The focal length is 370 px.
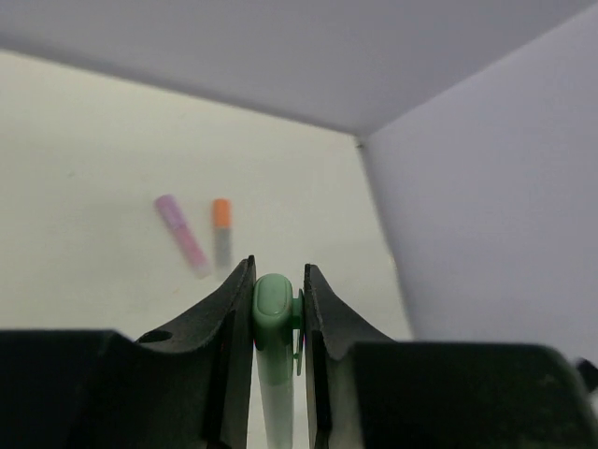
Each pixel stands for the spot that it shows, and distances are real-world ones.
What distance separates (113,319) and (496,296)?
26.82 inches

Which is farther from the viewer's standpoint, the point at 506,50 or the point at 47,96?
the point at 506,50

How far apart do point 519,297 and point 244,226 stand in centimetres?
54.0

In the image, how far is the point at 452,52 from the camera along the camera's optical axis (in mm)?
648

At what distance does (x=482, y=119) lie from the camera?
0.73m

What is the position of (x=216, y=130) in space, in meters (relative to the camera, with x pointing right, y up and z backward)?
(-0.130, 0.154, -0.584)

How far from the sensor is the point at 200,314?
3.53 inches

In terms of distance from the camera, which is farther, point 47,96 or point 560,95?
point 560,95

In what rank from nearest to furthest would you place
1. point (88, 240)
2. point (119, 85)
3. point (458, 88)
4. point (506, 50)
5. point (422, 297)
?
point (88, 240) → point (119, 85) → point (506, 50) → point (458, 88) → point (422, 297)

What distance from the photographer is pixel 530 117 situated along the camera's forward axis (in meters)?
0.67

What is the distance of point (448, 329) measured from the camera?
0.79 metres

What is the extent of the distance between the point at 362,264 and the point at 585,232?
1.278 ft

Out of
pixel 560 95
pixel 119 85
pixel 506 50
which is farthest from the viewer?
pixel 506 50

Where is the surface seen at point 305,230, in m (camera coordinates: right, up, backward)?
(0.013, -0.007, -0.657)

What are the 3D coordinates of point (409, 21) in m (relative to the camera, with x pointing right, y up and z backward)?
(0.167, 0.304, -0.538)

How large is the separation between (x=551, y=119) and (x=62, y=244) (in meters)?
0.78

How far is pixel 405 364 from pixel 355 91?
722mm

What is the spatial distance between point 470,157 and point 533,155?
0.373 ft

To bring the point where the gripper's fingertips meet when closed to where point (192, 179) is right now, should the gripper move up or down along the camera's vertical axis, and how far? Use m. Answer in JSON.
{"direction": "up", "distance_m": 0.087}

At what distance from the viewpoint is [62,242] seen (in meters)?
0.39

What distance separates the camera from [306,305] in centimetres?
11.9

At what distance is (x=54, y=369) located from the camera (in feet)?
0.11

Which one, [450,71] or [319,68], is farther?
[450,71]

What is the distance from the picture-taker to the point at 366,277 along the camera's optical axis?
741 mm

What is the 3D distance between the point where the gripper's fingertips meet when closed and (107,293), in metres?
0.34

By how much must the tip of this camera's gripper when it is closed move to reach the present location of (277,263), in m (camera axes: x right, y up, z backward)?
(-0.027, -0.041, -0.441)

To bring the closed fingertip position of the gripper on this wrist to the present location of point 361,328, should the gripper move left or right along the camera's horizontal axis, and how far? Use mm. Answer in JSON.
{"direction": "right", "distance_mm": 20}
